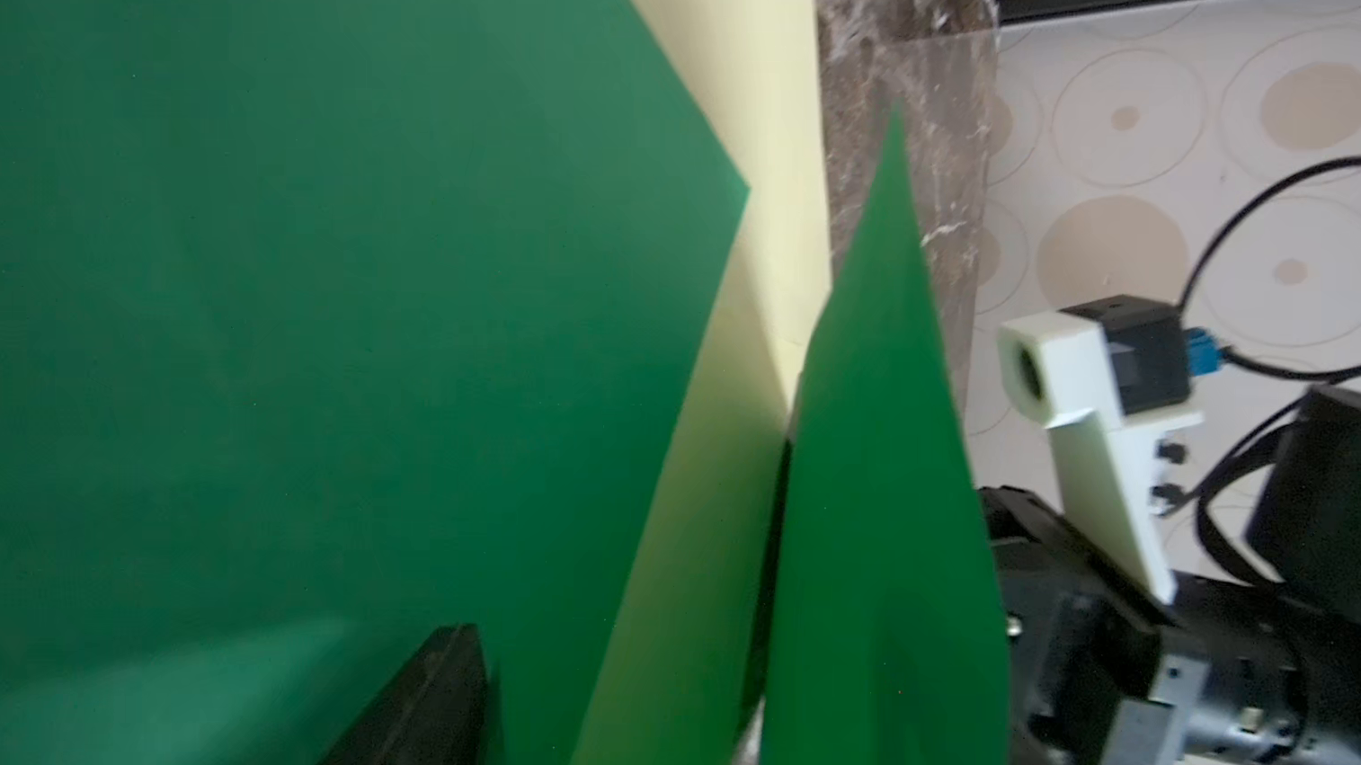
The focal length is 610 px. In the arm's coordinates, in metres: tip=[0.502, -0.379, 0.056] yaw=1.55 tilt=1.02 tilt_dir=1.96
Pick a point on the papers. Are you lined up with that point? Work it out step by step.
Papers: pixel (200, 194)
Going straight down, the gripper lands at: (522, 579)
Offset right in the picture ~ -0.045 m
Offset up in the picture ~ 0.066 m
Picture right, in the arm's axes = (cos(yaw), sin(yaw)) = (cos(1.55), sin(1.55)) = (0.021, 1.000)
Picture up, in the arm's axes = (-sin(yaw), cos(yaw)) = (-1.000, 0.021)
Move = offset right * picture right + offset up * picture up = -0.045 * (0.021, 1.000) + 0.066 * (-1.000, 0.021) = (-0.067, -0.044) m
New position = tip + move = (0.502, -0.379) + (-0.067, -0.044) = (0.435, -0.423) m
Distance to move = sqrt((-0.067)**2 + (-0.044)**2) = 0.080 m
Lined up (within 0.02 m)? 0.080 >= 0.02, so no
